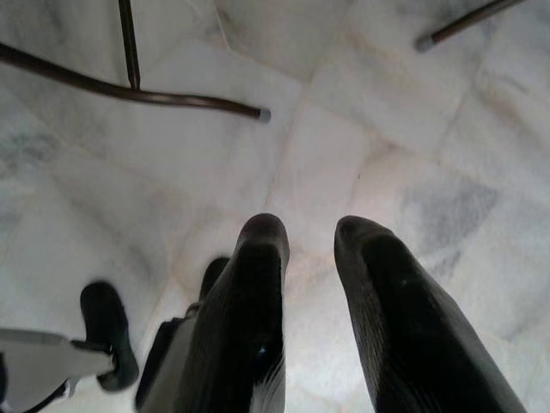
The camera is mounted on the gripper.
The spot at pixel [53, 178] appears at a camera distance of 660 mm.
From where the picture was taken, the spot at pixel [357, 76] is about 688 mm away.
In camera coordinates, the spot at pixel [247, 109] has a depth of 622 mm.
In camera coordinates, the spot at pixel [149, 282] has a depth of 645 mm.
